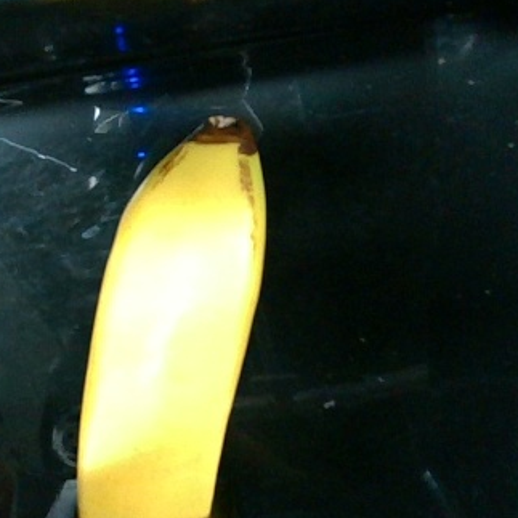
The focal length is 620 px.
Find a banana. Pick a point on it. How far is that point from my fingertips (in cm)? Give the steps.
Where the fingertips would meet: pixel (148, 516), depth ≈ 16.4 cm
Banana: pixel (165, 388), depth ≈ 12.7 cm
Ahead = object depth - fingertip depth = 12.7 - 16.4 = -3.7 cm
Right of the fingertips ≈ 0.6 cm
Down from the fingertips ≈ -4.0 cm
Total distance = √(ahead² + right² + down²) = √((-3.7)² + 0.6² + (-4.0)²) = 5.5 cm
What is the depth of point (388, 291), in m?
0.189
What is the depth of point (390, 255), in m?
0.185
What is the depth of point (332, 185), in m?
0.177
